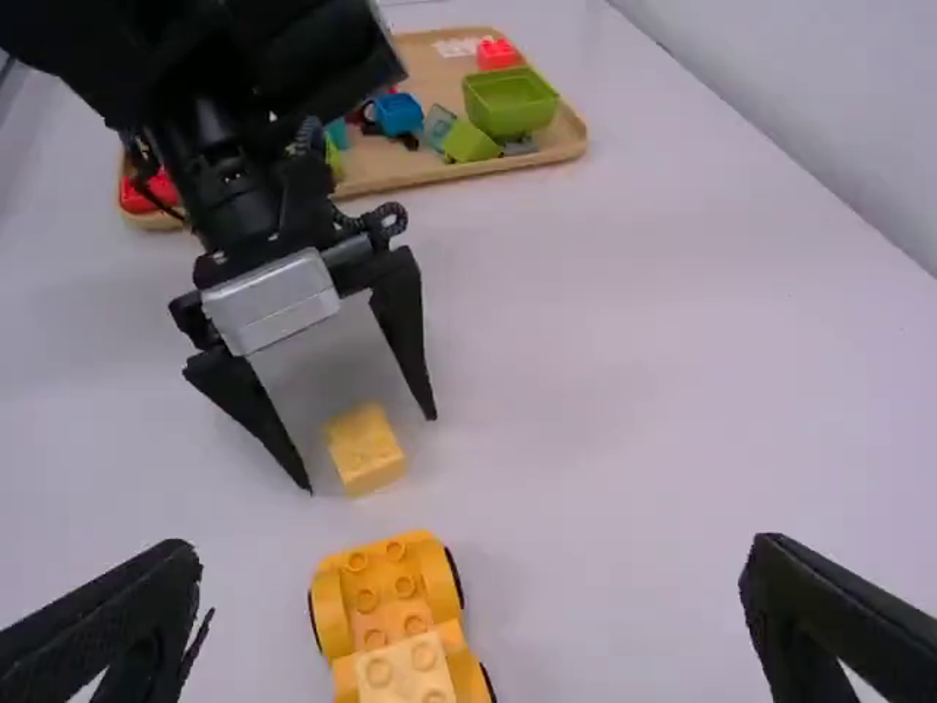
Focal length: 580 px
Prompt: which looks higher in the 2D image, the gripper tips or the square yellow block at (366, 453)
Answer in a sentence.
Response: The square yellow block at (366, 453) is higher in the 2D image.

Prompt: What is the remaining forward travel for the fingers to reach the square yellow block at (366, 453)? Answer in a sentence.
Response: Projected onto the approach axis, the distance from the fingertips to the square yellow block at (366, 453) comes to 16.1 cm.

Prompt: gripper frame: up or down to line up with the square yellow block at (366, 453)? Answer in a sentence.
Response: In the gripper's frame, pointing straight at the square yellow block at (366, 453) requires the gripper to move down.

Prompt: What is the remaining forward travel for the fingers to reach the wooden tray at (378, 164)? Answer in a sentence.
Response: Projected onto the approach axis, the distance from the fingertips to the wooden tray at (378, 164) comes to 42.1 cm.

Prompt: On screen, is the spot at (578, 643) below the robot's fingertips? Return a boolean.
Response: True.

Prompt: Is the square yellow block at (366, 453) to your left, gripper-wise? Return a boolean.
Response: true

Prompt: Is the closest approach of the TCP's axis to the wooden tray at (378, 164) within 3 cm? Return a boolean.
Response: false

